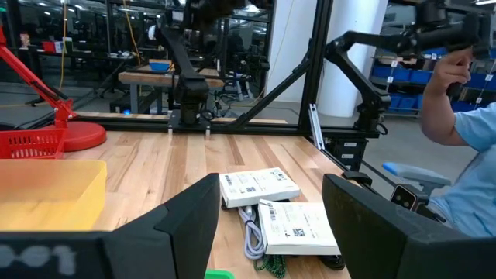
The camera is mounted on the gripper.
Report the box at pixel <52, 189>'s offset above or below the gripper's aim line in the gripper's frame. You'd move 5.6 inches down.
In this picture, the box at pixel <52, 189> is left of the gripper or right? From what I can see, left.
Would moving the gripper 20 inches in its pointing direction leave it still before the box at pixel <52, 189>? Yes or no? No.
